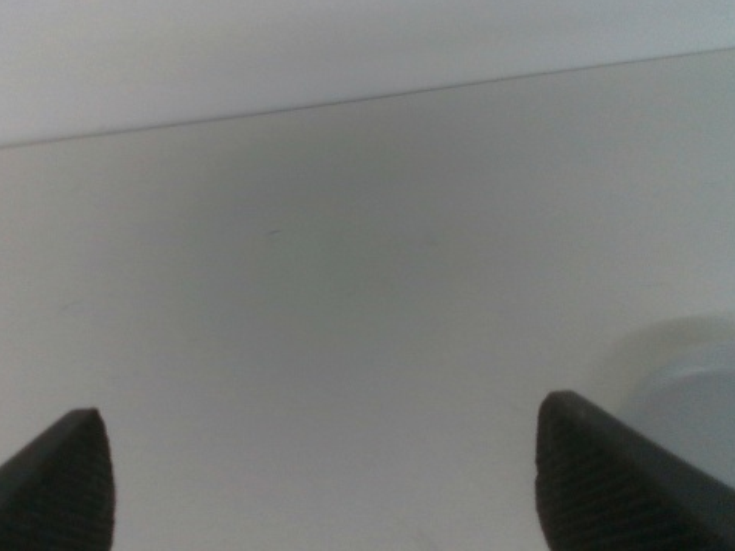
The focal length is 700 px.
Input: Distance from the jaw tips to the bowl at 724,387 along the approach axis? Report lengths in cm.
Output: 30.2
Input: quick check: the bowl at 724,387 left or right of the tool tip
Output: right
